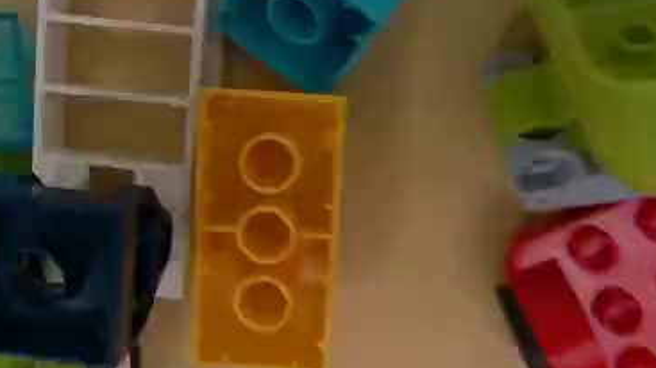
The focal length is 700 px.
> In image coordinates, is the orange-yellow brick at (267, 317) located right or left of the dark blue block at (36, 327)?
Right
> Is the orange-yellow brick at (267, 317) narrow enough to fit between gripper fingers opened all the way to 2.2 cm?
No
